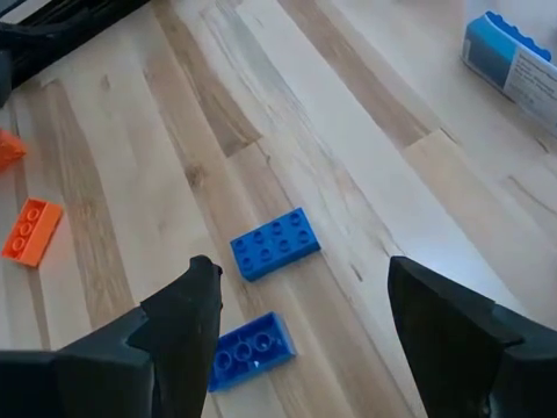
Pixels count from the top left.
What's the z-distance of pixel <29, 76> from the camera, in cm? approximately 50.5cm
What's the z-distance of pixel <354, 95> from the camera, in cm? approximately 34.8cm
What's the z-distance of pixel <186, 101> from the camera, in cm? approximately 40.6cm
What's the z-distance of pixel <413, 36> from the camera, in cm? approximately 35.6cm
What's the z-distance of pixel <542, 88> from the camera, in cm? approximately 26.5cm
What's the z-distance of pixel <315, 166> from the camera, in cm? approximately 33.1cm
